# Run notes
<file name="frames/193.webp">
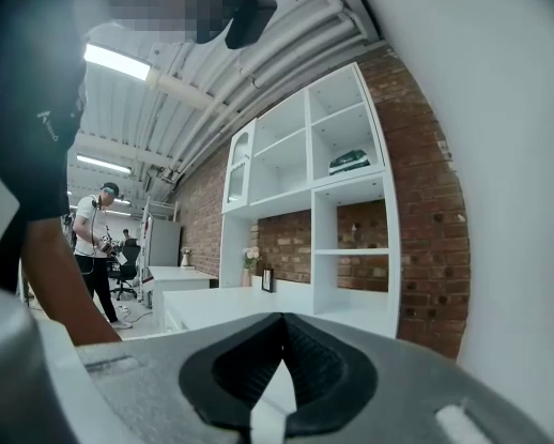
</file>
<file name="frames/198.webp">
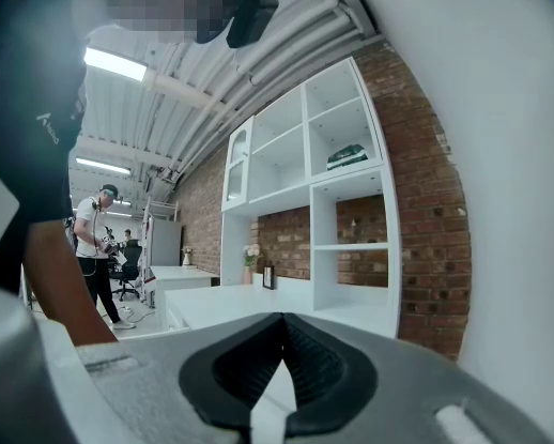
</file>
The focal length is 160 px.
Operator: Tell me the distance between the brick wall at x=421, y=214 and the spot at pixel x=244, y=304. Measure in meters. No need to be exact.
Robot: 0.92 metres
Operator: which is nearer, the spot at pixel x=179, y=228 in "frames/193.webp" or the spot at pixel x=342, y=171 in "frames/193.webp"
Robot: the spot at pixel x=342, y=171 in "frames/193.webp"
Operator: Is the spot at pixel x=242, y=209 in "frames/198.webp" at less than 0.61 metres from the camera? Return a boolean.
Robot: false
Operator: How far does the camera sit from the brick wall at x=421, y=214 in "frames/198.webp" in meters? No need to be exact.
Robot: 0.58 metres
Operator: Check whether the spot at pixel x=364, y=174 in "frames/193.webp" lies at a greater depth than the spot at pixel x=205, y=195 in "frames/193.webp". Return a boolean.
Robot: false
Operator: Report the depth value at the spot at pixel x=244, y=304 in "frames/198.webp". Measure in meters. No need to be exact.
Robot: 0.69 metres
